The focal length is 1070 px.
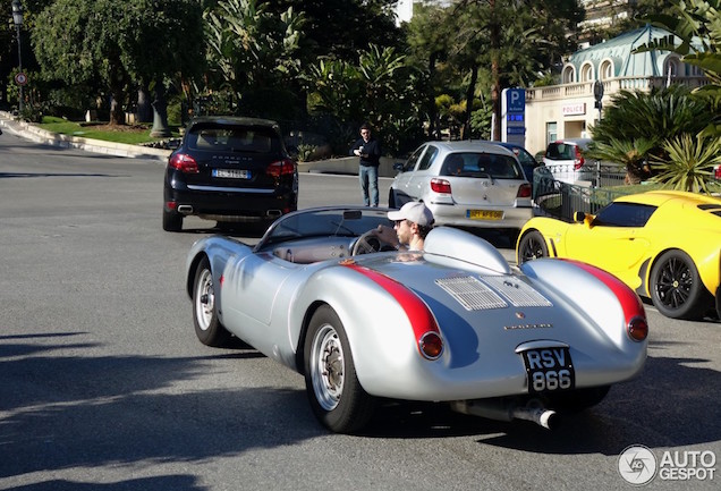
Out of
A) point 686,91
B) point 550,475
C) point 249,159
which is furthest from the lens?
point 686,91

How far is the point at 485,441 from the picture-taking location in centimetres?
595

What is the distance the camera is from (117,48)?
152 ft

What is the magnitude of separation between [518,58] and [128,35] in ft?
82.2

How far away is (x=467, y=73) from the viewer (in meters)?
73.8

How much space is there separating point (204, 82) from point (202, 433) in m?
43.2

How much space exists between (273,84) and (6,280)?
118ft

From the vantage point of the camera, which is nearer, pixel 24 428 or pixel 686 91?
pixel 24 428

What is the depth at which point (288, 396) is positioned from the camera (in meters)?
6.89

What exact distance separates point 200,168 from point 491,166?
15.1 ft

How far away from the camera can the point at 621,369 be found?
233 inches

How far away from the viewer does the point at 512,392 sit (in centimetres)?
558

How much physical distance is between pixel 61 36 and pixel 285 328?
42.9m

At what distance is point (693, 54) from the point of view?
16.8 metres

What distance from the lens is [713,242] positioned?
1012 centimetres

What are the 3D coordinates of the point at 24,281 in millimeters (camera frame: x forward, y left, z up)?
(11742, 3678, -397)

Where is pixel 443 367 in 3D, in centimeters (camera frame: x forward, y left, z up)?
(554, -43, -63)

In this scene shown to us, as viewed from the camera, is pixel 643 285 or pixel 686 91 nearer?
pixel 643 285

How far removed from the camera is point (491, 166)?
1711 cm

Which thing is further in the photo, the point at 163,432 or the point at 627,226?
the point at 627,226

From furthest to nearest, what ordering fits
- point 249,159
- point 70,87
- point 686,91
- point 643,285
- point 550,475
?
point 70,87 > point 686,91 > point 249,159 > point 643,285 > point 550,475

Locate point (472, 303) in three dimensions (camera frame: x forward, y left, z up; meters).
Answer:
(5.94, -0.62, -0.32)

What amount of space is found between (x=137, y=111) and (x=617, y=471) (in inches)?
2467
